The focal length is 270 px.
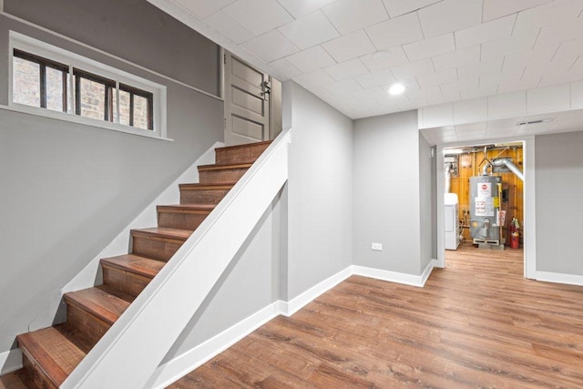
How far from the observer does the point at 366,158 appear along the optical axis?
3980 mm

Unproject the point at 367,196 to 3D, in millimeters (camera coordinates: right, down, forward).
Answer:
(1116, 27, 3969)

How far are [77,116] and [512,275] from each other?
225 inches

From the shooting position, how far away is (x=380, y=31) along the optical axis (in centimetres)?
195

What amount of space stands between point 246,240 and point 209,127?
5.12ft

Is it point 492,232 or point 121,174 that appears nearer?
point 121,174

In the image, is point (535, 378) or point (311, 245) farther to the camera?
point (311, 245)

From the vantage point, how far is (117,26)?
2.37m

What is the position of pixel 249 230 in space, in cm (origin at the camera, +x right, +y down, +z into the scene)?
(-33, 28, 212)

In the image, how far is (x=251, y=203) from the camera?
2164 mm

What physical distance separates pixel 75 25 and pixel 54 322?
2228 millimetres

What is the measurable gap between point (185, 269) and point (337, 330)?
155 cm

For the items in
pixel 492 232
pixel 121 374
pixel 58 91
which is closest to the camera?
pixel 121 374

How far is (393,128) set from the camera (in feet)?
12.3

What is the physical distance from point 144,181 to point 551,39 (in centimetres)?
351

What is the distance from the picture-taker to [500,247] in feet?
20.3

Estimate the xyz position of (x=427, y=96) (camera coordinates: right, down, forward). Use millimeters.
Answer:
(1575, -1138, 3129)

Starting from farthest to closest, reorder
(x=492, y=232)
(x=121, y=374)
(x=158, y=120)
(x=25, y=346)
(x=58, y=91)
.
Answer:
(x=492, y=232) → (x=158, y=120) → (x=58, y=91) → (x=25, y=346) → (x=121, y=374)

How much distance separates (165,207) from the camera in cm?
250

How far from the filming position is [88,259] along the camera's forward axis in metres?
2.09

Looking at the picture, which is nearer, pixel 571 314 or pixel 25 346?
pixel 25 346

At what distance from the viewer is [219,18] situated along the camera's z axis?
1834mm

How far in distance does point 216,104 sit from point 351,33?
1.91 metres
